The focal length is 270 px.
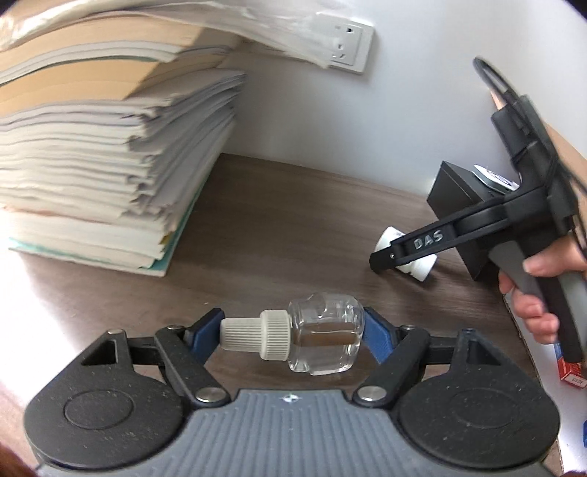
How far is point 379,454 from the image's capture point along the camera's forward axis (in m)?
0.040

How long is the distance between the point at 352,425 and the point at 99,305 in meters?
0.184

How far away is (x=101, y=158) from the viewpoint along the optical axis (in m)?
0.110

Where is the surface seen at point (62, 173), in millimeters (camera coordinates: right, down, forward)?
(-132, -43, 111)

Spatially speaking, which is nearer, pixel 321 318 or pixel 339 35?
pixel 321 318

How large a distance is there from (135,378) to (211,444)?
32 millimetres

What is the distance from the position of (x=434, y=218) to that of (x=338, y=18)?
31.2 cm

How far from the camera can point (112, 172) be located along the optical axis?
0.118 metres

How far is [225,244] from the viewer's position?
23.0 cm

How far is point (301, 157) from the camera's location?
40.3cm

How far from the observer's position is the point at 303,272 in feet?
0.724

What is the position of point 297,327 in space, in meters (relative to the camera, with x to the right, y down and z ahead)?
(0.003, 0.035, 0.119)

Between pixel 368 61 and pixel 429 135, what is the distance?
0.483ft

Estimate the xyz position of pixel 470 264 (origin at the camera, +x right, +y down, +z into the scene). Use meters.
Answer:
(0.208, 0.018, 0.267)

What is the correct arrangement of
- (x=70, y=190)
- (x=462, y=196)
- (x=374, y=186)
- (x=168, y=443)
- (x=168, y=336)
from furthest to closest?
(x=374, y=186), (x=462, y=196), (x=70, y=190), (x=168, y=336), (x=168, y=443)

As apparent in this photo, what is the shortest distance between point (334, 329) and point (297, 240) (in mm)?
140

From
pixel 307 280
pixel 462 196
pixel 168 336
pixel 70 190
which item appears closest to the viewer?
pixel 168 336

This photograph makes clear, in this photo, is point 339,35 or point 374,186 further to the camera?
point 374,186

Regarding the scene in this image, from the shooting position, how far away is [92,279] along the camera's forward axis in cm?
17.0

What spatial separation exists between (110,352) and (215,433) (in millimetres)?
58

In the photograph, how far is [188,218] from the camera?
0.810 feet

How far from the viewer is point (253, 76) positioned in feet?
1.071

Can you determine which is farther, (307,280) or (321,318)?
(307,280)
